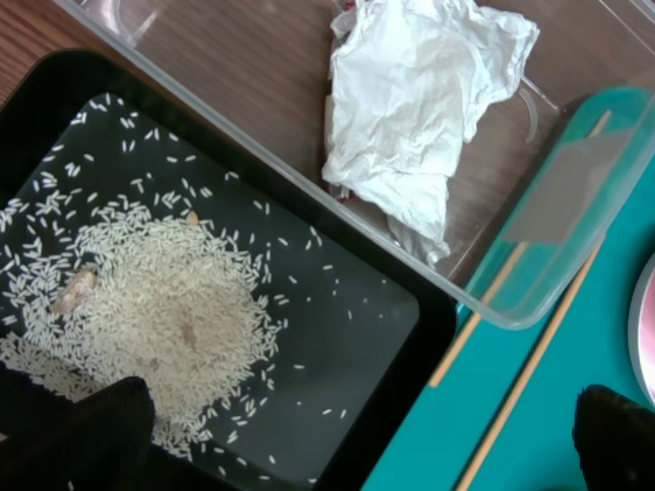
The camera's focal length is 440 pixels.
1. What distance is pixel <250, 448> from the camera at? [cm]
about 28.5 centimeters
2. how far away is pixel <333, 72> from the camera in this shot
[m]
about 0.236 meters
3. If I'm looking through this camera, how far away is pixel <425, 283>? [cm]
about 28.5 centimeters
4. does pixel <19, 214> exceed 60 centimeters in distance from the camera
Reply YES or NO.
NO
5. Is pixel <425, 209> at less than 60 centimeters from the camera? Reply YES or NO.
YES
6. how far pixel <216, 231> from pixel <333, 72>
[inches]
about 4.7 inches
